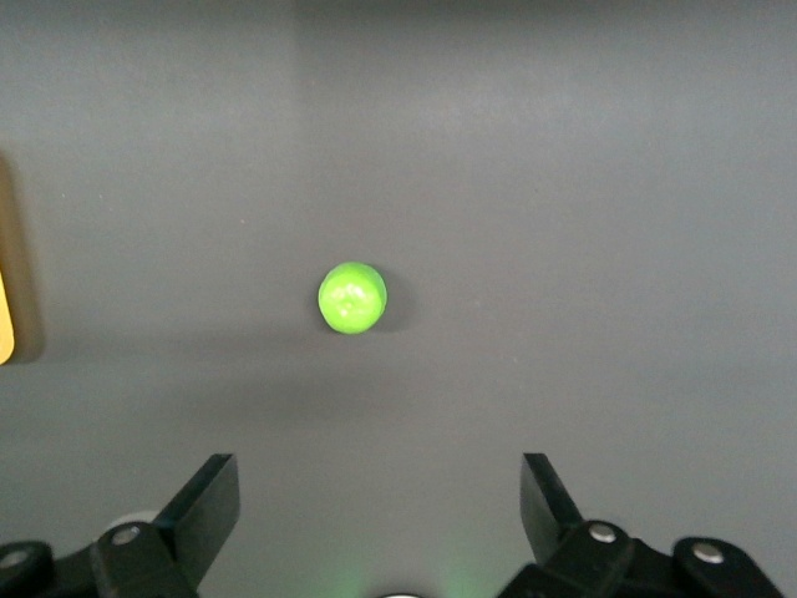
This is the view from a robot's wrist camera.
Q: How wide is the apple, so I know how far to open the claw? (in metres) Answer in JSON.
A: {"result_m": 0.076}
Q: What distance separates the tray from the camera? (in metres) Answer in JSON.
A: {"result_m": 0.558}
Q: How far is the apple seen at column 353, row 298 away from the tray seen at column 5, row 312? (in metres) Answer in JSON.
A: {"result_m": 0.415}
